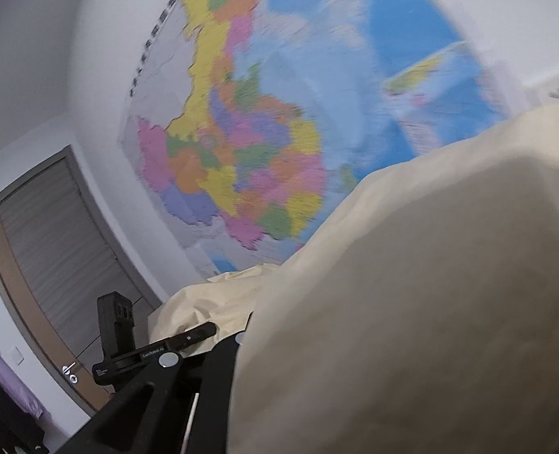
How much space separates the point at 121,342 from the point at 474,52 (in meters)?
0.529

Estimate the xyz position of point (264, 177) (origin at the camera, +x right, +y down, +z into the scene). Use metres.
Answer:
(-0.027, -0.088, 0.448)

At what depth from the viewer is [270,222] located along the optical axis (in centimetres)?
50.3

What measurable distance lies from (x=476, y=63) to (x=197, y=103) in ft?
1.544

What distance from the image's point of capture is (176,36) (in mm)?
370

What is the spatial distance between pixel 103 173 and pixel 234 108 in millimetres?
1024

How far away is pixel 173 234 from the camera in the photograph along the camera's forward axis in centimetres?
82.2

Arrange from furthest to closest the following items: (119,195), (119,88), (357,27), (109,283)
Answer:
1. (109,283)
2. (119,195)
3. (119,88)
4. (357,27)

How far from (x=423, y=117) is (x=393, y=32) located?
0.364 ft

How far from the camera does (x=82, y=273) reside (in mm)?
1133

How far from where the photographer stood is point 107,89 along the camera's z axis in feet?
2.043

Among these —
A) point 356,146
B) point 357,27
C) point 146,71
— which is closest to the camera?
point 357,27

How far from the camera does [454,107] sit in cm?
21.5

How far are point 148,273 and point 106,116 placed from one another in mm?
930

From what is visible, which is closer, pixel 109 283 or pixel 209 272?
pixel 209 272

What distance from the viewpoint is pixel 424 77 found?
21.7cm

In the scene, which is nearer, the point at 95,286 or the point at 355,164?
the point at 355,164

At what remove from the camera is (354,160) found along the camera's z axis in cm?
33.3

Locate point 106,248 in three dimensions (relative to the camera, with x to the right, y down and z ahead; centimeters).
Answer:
(-104.5, 11.8, 125.8)

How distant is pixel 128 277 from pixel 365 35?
5.073ft

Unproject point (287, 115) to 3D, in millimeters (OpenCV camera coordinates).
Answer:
(10, -166, 350)

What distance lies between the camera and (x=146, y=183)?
2.460 ft

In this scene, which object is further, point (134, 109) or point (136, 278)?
point (136, 278)
